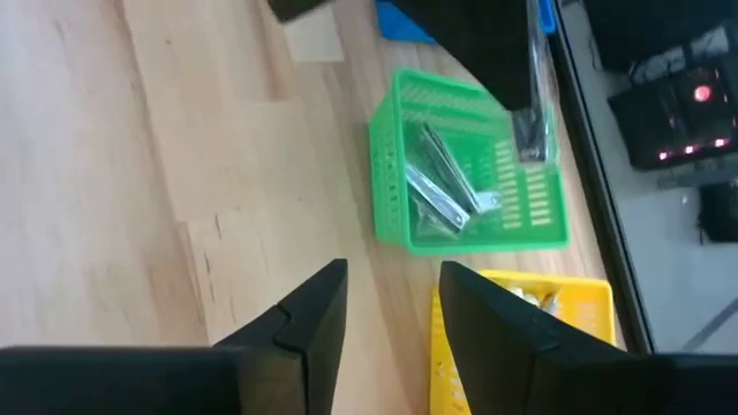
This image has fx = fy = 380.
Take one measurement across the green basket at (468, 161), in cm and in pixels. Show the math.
Actual span ≈ 11.3 cm
Opposite edges: (463, 82), (473, 252)
Span in pixels = sqrt((473 - 463)^2 + (252 - 82)^2) = 170 px
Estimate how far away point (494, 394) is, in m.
0.071
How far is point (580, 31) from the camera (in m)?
2.024
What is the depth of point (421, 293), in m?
0.277
